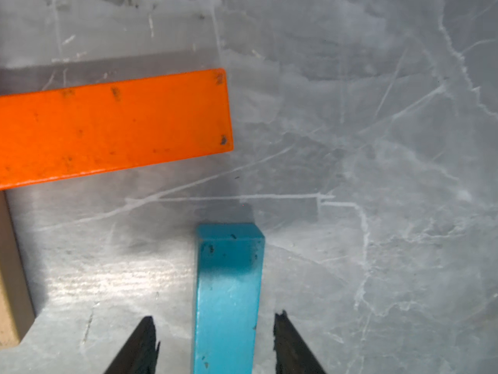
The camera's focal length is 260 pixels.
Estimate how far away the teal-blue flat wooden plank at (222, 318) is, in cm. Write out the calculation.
Physical size ≈ 2.9 cm
Edge pixels: (194, 318), (257, 320)
Size in pixels = √((257 − 194)² + (320 − 318)²) = 63 px
Distance = focal length × physical size / size in pixels = 260 × 2.9 / 63 = 12.0 cm
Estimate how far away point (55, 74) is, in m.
0.100
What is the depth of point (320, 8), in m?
0.110
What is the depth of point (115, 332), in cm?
12.9
